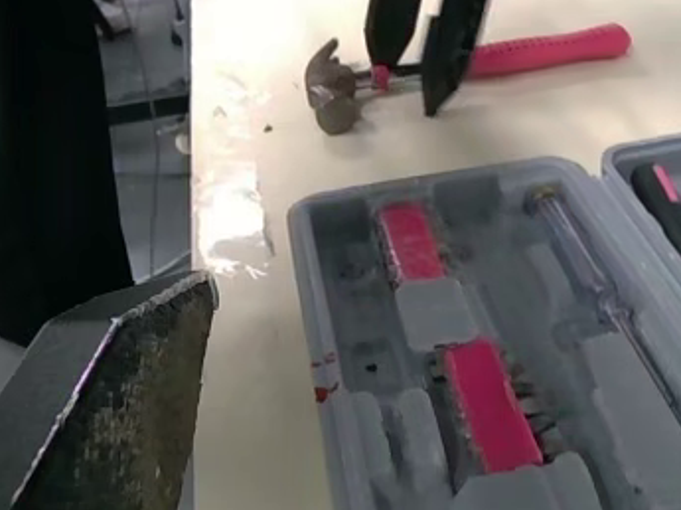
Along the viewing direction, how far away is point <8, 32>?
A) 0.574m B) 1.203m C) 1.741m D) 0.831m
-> D) 0.831m
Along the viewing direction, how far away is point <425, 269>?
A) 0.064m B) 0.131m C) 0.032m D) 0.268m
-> D) 0.268m
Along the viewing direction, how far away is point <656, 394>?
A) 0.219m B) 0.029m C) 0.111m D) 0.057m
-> A) 0.219m
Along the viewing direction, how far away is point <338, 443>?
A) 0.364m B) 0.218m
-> B) 0.218m
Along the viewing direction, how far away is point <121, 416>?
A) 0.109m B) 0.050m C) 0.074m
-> C) 0.074m
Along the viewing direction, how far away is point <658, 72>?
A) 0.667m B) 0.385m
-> B) 0.385m
